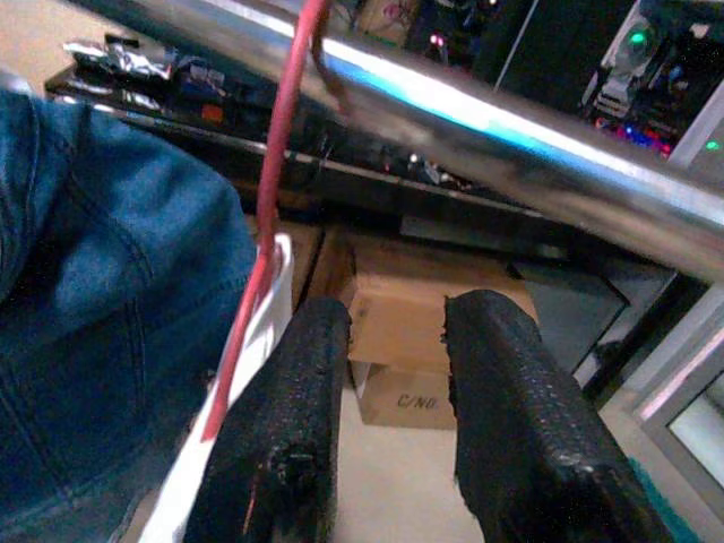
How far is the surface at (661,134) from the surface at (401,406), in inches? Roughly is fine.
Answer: 34 in
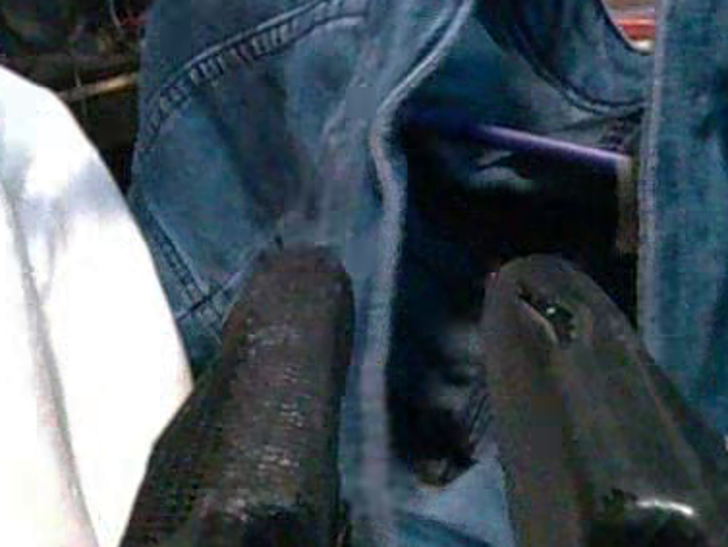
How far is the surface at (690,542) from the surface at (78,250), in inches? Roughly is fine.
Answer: 12 in
